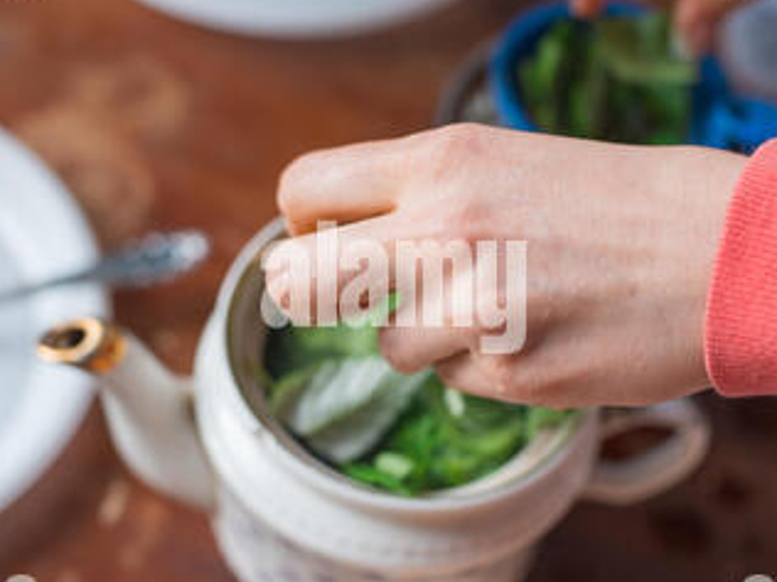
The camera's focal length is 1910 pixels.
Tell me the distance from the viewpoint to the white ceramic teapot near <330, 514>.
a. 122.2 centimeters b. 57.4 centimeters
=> b. 57.4 centimeters
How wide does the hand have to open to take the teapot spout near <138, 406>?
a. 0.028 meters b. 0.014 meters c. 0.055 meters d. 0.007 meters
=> a. 0.028 meters
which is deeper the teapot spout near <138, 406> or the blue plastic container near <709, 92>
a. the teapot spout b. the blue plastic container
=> b. the blue plastic container
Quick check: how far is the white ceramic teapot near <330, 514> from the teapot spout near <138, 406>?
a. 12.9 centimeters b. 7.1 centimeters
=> b. 7.1 centimeters
